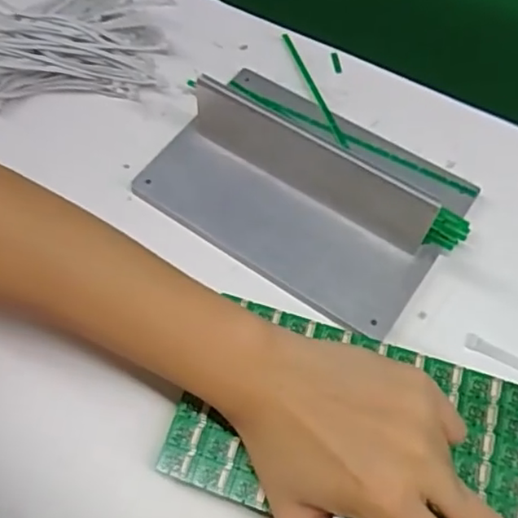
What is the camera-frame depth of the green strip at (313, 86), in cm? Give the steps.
Opposite edges: (282, 34), (346, 147)
Actual span across the line of sight ≈ 9.9 cm
Apparent span = sqrt((346 - 282)^2 + (147 - 34)^2) = 130 px
Focal length ≈ 600 px
Distance = focal length * actual span / apparent span = 600 * 9.9 / 130 = 45.7 cm
